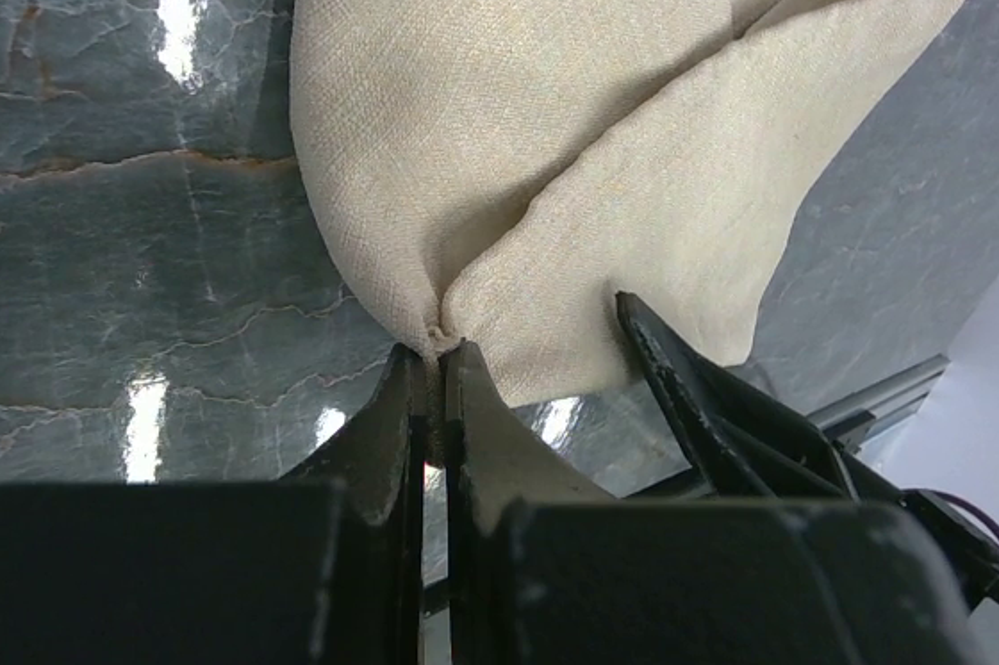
Prompt: Is the cloth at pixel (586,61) beyond where the jaws end up after a 1 inch advance along their pointing direction? Yes or no?
Response: Yes

Prompt: Looking down from my wrist, is the cloth off to my left? Yes or no?
Response: No

